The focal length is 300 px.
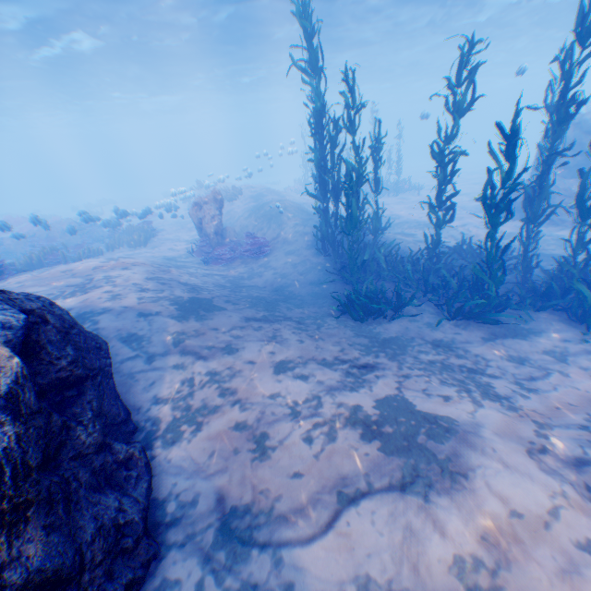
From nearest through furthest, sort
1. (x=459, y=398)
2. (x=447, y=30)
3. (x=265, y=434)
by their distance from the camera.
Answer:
(x=265, y=434) < (x=459, y=398) < (x=447, y=30)

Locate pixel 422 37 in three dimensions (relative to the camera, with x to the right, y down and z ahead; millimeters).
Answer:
(11803, -23992, 27469)

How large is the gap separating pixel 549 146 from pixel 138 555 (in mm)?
10455

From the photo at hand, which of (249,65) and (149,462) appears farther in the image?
(249,65)

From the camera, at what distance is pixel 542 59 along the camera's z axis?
41.8 metres

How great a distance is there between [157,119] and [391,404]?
235 ft

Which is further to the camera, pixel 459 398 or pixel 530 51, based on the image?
pixel 530 51

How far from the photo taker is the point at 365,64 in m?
34.5

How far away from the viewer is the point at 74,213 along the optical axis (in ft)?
119

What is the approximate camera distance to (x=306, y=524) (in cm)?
291

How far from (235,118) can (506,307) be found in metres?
77.4

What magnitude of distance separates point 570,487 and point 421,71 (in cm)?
5282

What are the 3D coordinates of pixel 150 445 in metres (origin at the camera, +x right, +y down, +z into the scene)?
(-1.94, 2.01, 3.95)

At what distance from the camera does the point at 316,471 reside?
3324mm

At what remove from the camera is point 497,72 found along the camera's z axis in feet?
156

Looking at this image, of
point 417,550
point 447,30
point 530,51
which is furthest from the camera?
point 530,51

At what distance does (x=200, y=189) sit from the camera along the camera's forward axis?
94.6ft

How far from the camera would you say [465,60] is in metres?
7.07

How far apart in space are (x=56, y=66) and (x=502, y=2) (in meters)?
35.7

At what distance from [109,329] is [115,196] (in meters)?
62.6

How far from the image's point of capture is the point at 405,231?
14.8 meters

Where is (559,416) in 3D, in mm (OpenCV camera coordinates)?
(3712, 1710, 4160)

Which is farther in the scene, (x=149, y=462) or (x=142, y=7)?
(x=142, y=7)
